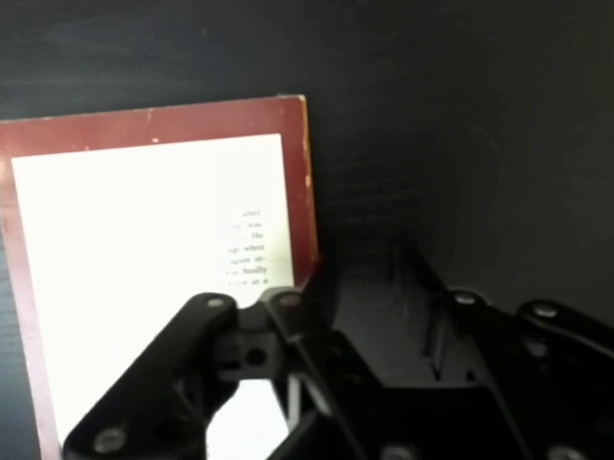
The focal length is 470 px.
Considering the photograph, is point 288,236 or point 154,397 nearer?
point 154,397

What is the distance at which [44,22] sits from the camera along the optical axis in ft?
0.534

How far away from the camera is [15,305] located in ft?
0.574

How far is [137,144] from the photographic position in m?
0.163

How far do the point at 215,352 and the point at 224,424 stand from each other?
0.090 meters

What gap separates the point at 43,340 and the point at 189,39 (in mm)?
126

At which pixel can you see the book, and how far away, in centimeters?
(146, 255), 17.0 centimeters

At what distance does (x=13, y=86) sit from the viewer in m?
0.165

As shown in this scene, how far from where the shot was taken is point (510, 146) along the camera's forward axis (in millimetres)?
180

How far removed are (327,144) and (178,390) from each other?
11.1 cm

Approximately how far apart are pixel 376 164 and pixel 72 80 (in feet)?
0.380

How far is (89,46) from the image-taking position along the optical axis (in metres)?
0.165

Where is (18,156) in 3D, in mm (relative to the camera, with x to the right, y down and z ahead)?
(-105, -27, 165)

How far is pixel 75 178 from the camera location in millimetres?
163

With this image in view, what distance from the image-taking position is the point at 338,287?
18.4 cm

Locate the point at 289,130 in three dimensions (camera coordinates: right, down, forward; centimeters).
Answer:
(-0.7, -3.7, 17.1)

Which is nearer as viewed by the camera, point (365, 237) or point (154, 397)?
point (154, 397)
